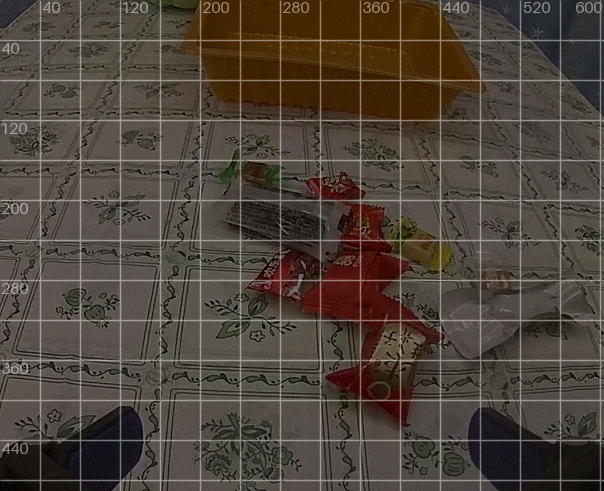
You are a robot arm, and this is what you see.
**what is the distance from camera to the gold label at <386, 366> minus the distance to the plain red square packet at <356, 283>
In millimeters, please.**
-40

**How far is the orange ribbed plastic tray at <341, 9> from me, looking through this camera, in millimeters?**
555

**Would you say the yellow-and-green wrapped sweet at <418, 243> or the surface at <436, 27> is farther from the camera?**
surface at <436, 27>

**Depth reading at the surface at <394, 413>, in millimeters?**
254

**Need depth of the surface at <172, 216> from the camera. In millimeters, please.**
352

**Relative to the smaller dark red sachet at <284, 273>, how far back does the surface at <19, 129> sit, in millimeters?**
98

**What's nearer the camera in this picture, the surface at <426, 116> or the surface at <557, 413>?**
surface at <557, 413>

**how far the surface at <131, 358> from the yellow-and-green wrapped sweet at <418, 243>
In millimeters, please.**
206

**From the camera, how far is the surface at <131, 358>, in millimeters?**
270

